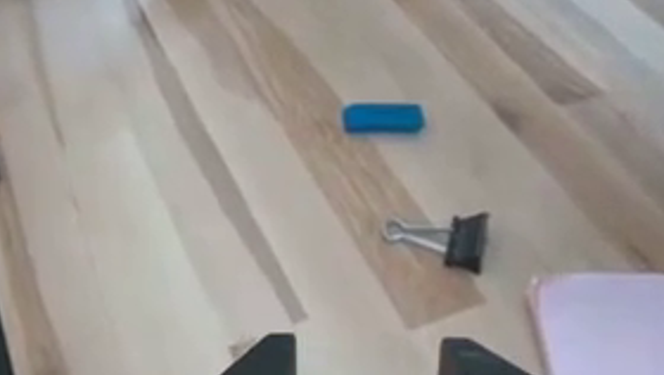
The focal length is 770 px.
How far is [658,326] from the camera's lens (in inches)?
15.21

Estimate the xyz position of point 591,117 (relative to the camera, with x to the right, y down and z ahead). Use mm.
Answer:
(169, -45, 512)

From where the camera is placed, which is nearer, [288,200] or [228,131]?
[288,200]

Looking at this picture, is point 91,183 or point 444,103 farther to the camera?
point 444,103

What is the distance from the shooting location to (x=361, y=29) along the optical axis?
56.5 centimetres

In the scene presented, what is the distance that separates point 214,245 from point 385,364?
11.4 cm

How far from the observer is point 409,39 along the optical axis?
1.836 ft

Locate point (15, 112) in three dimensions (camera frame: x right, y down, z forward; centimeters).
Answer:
(-20.1, -4.7, 48.0)

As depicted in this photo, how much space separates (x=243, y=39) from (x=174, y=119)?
9.5cm

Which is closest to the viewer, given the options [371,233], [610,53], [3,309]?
[3,309]

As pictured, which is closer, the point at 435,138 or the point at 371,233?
the point at 371,233

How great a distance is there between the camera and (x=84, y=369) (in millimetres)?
357

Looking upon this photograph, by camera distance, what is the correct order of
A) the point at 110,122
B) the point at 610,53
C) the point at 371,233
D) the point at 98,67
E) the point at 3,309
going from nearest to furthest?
the point at 3,309
the point at 371,233
the point at 110,122
the point at 98,67
the point at 610,53

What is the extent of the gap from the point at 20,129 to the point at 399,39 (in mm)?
266

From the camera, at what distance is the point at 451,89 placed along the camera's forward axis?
0.523 m

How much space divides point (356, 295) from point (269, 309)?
0.152ft

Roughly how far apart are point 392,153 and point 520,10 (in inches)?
7.63

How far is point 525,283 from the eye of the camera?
1.353 ft

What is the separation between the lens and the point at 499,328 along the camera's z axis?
1.282 ft

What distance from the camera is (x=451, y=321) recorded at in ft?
1.283

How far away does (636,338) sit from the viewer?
382 millimetres

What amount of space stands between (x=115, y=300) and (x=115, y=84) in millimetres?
176

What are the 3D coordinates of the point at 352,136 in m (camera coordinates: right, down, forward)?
(0.012, -0.031, 0.485)
